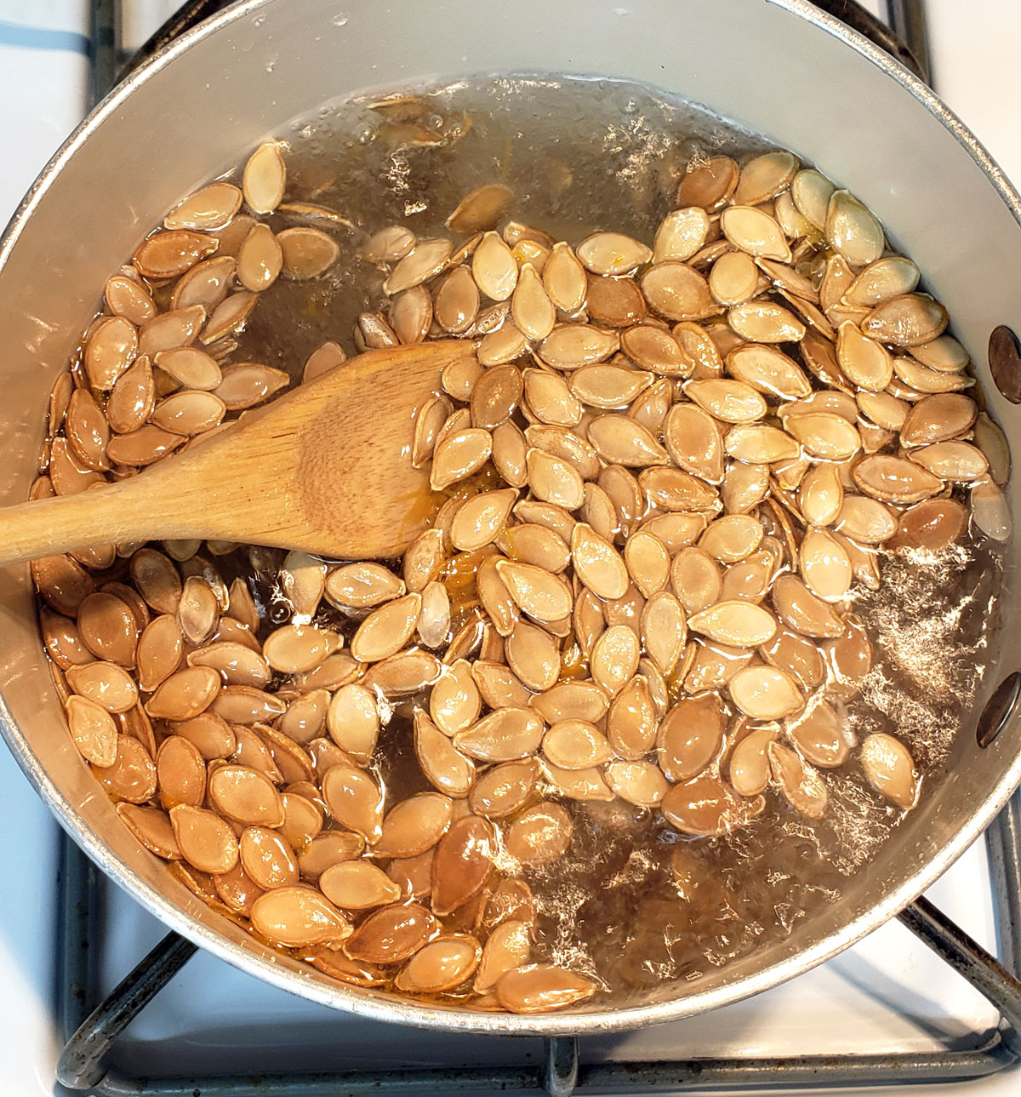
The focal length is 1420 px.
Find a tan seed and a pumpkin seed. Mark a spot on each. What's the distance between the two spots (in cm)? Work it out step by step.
Tan seed: pixel (708, 808), depth: about 27.8 cm
Pumpkin seed: pixel (541, 989), depth: about 26.5 cm
Gap in the image plane: about 4.5 cm
Depth gap = 27.8 - 26.5 = 1.3 cm
Total distance = sqrt(gap in the image plane^2 + depth gap^2) = sqrt(4.5^2 + 1.3^2) = 4.7 cm
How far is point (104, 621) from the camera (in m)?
0.283
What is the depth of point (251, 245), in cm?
30.1
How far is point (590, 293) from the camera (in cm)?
30.2
